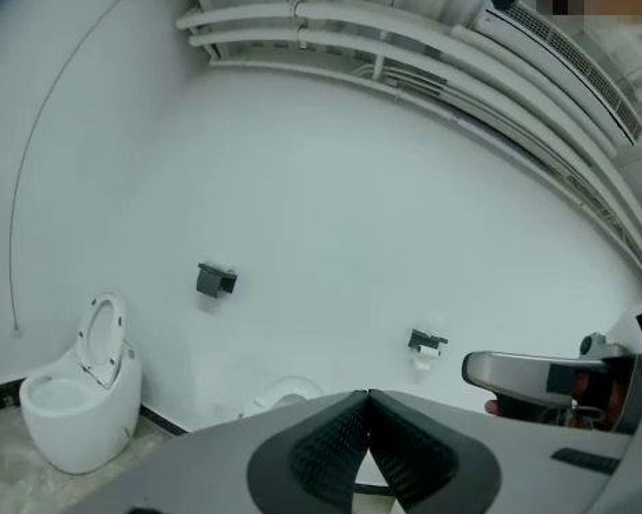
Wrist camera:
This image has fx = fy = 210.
Question: How far from the point at (x=492, y=114) is the point at (x=257, y=110)?
A: 2495 mm
B: 1505 mm
Answer: B: 1505 mm

Question: Estimate how far from the lens the point at (x=259, y=322) is.
A: 1019 mm
B: 1819 mm
C: 571 mm
Answer: A: 1019 mm

Question: What is the direct line distance between the point at (x=329, y=190) and the point at (x=259, y=322)?
A: 769 mm
B: 1492 mm
Answer: A: 769 mm

Question: Estimate the camera's range to the point at (x=257, y=110).
A: 1242 mm
B: 788 mm
C: 500 mm
Answer: A: 1242 mm

Question: Tell me if the point at (x=329, y=190) is nearer to the camera than 600 mm.
A: Yes
B: No
Answer: B: No

Question: Looking at this photo, what's the depth of the point at (x=435, y=315)?
A: 1770 mm
B: 503 mm
C: 944 mm
Answer: C: 944 mm

